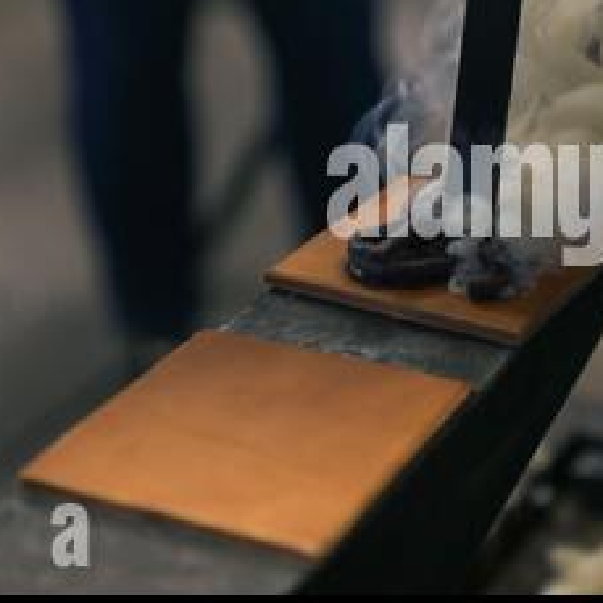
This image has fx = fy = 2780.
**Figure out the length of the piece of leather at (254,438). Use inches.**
4.6 in.

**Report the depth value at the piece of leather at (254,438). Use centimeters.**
75.4 cm.

